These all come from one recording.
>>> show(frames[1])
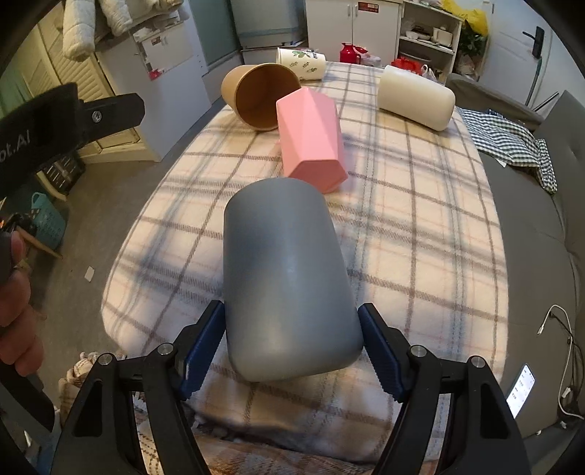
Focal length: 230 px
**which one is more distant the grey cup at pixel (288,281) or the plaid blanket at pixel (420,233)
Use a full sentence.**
Depth comparison of the grey cup at pixel (288,281) and the plaid blanket at pixel (420,233): the farther is the plaid blanket.

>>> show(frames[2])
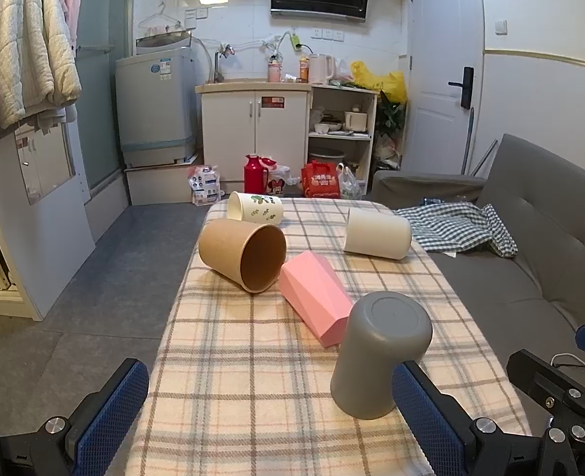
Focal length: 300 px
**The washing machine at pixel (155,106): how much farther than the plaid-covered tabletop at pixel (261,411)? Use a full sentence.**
The range offset of the washing machine at pixel (155,106) beyond the plaid-covered tabletop at pixel (261,411) is 55.8 inches.

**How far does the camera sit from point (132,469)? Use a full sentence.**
Point (132,469) lies at roughly 6.3 inches from the camera.

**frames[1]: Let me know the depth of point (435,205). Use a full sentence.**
The estimated depth of point (435,205) from the camera is 7.3 inches.

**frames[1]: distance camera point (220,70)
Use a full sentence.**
From where the picture was taken, point (220,70) is about 50.6 inches away.

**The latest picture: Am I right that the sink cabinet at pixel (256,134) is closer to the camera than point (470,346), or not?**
no

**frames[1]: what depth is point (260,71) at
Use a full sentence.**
From the lens, point (260,71) is about 9.4 inches away.

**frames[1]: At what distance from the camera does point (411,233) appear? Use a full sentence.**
The distance from the camera to point (411,233) is 6.9 inches.

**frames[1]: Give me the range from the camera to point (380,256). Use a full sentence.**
The distance between the lens and point (380,256) is 6.7 inches.

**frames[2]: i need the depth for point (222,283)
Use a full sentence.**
The picture puts point (222,283) at a depth of 15.3 inches.

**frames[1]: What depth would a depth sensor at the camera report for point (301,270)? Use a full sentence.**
Point (301,270) appears at a camera distance of 4.0 inches.

